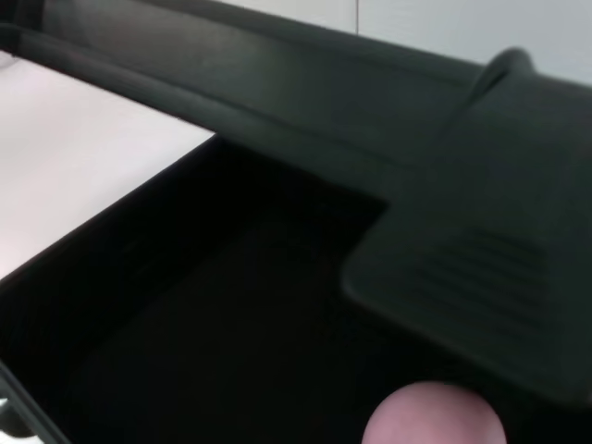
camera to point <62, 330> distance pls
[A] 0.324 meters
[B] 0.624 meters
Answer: A
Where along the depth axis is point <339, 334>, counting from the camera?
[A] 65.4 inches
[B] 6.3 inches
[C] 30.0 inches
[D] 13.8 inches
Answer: D
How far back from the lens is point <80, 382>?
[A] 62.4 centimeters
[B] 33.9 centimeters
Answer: B
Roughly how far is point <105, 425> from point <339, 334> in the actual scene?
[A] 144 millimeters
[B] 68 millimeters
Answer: A
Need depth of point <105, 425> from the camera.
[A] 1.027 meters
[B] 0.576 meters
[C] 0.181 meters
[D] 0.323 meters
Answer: D
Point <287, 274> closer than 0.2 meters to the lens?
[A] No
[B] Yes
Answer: A
